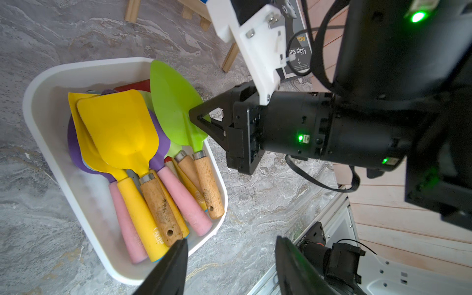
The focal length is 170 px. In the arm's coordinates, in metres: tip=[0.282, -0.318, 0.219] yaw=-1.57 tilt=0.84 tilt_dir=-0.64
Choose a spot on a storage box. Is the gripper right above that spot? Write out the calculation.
Storage box: pixel (35, 110)
Going straight down, the gripper lands at: (170, 210)
Gap right in the image: about -0.129 m
Gap up in the image: about 0.097 m
Image right, in the arm's axes = (cos(yaw), sin(yaw)) = (cos(-1.57), sin(-1.57)) = (0.001, -1.000)
Image up, in the arm's axes = (-sin(yaw), cos(yaw)) = (1.000, 0.001)
Move = gap right * image right + gap up * image up = -0.129 * (0.001, -1.000) + 0.097 * (1.000, 0.001) = (0.097, 0.129) m
Target = tip + move = (0.282, -0.318) + (0.097, 0.129) = (0.379, -0.189) m
Distance to move = sqrt(0.097^2 + 0.129^2) = 0.161 m
Lined up (within 0.02 m)? 0.161 >= 0.02, so no
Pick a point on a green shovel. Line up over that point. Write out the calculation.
Green shovel: pixel (173, 102)
Going straight down, the gripper lands at: (170, 210)
Gap right in the image: about -0.012 m
Gap up in the image: about 0.118 m
Image right, in the arm's axes = (cos(yaw), sin(yaw)) = (cos(-1.57), sin(-1.57)) = (0.001, -1.000)
Image up, in the arm's axes = (-sin(yaw), cos(yaw)) = (1.000, 0.001)
Move = gap right * image right + gap up * image up = -0.012 * (0.001, -1.000) + 0.118 * (1.000, 0.001) = (0.118, 0.012) m
Target = tip + move = (0.282, -0.318) + (0.118, 0.012) = (0.400, -0.306) m
Distance to move = sqrt(0.118^2 + 0.012^2) = 0.119 m
Lined up before moving (within 0.02 m)? 0.119 >= 0.02, so no
